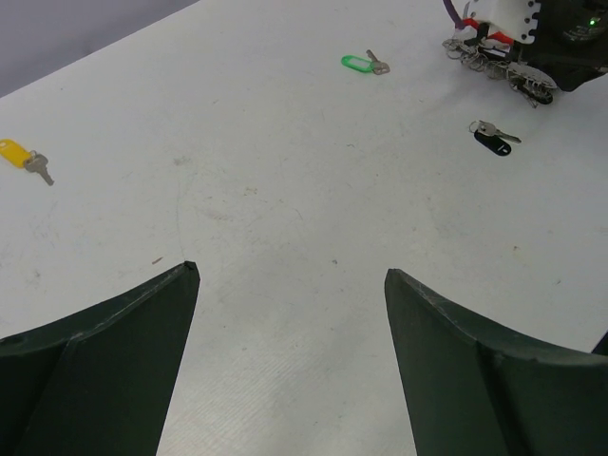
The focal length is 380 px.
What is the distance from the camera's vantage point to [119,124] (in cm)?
47.8

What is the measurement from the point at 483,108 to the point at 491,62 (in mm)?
85

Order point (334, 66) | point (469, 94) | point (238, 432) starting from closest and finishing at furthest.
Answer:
point (238, 432)
point (469, 94)
point (334, 66)

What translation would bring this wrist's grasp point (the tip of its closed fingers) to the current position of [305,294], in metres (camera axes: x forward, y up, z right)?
(0.220, -0.044, 0.008)

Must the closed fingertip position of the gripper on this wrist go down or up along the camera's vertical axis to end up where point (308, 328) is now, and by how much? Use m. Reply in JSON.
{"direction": "down", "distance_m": 0.074}

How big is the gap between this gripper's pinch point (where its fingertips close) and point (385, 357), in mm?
229

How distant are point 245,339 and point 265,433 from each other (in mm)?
82

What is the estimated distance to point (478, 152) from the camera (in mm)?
445

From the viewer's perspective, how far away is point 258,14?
579 mm

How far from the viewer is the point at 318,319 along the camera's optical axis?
1.173 feet

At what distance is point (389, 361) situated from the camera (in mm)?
338

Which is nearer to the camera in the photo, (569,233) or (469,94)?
(569,233)

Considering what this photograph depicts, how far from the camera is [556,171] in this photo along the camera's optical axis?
429mm

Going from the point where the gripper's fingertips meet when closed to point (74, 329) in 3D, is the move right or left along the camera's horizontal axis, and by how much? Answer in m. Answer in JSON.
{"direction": "left", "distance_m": 0.046}

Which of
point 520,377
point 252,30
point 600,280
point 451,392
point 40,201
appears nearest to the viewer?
point 520,377

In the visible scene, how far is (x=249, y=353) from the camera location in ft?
1.13

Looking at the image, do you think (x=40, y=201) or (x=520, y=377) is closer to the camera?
(x=520, y=377)

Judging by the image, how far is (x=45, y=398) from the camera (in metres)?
0.06

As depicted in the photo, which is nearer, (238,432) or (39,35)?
(238,432)

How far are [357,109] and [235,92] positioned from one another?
0.543 ft

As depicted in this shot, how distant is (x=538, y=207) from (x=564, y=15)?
0.19 metres

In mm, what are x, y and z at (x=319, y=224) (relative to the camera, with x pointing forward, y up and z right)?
(405, 8, 19)

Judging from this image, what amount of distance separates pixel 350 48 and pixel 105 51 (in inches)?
14.16

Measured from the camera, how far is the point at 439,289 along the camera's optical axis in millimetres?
368

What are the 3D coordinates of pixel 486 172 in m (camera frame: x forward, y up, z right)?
(0.431, 0.069, 0.215)

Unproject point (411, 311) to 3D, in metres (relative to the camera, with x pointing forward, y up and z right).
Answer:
(0.112, -0.024, 0.033)

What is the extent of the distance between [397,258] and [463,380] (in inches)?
12.43
